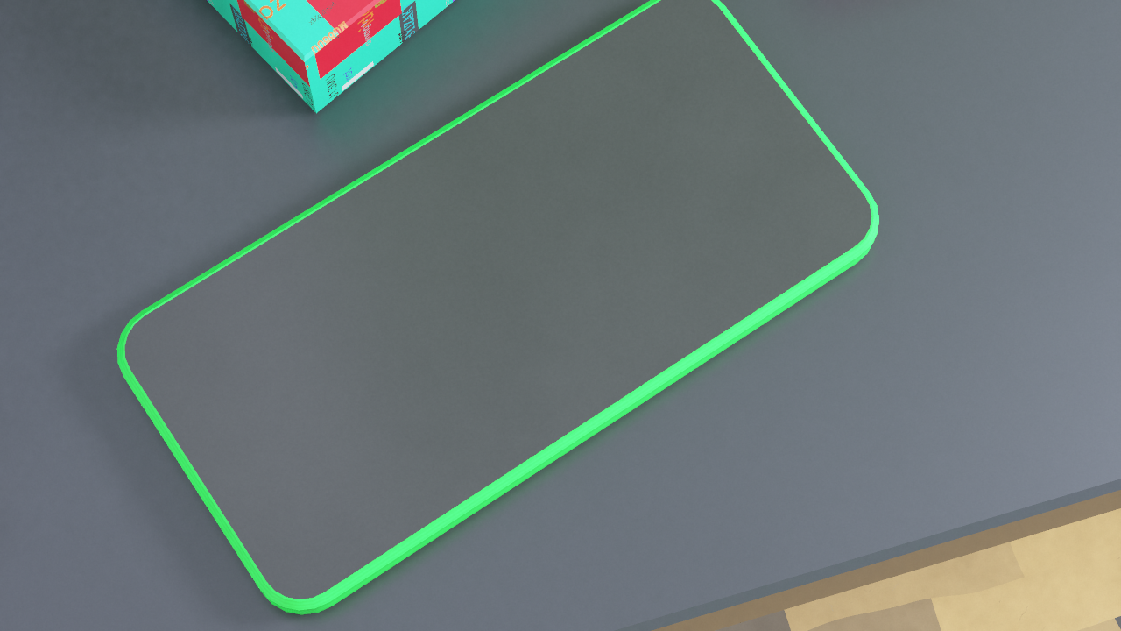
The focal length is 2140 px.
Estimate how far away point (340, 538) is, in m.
0.45
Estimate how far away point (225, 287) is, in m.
0.47
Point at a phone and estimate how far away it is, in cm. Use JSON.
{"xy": [493, 297], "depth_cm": 47.0}
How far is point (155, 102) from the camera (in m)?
0.49
